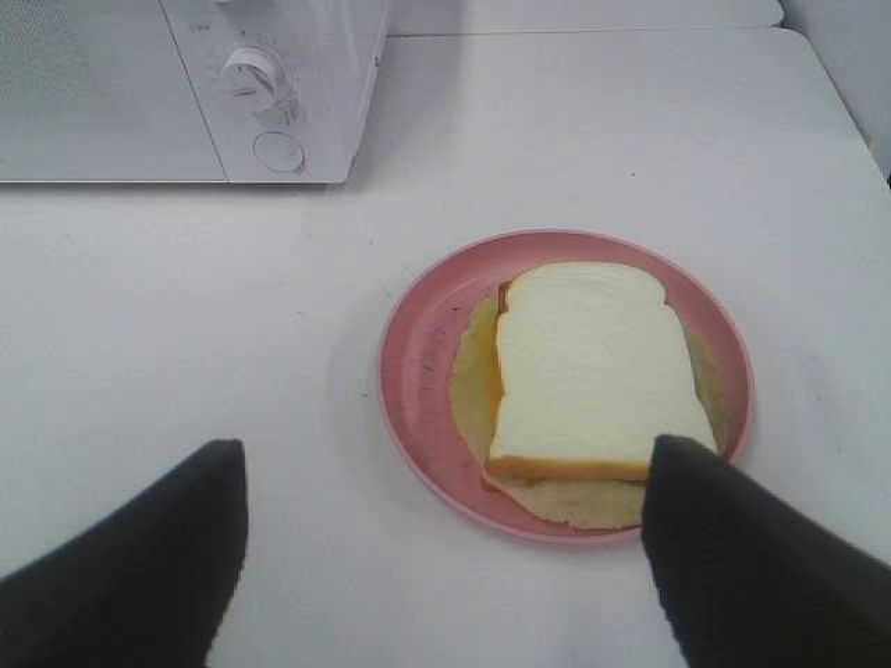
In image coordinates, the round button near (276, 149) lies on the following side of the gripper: left.
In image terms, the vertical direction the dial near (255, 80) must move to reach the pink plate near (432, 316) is down.
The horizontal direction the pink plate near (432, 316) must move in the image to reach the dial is left.
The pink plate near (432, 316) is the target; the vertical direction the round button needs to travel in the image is down.
